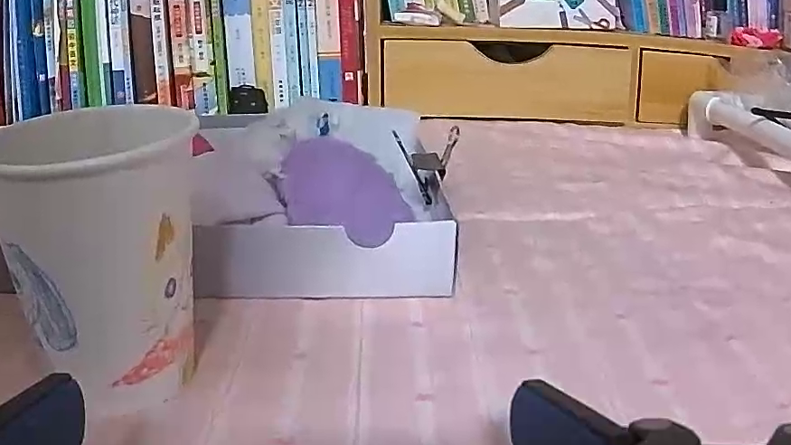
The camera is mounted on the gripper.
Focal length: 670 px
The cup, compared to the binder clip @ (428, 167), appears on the left side in the image.
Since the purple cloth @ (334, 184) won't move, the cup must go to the right in the image to meet it.
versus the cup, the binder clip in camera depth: farther
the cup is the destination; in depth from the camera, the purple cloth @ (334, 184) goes closer
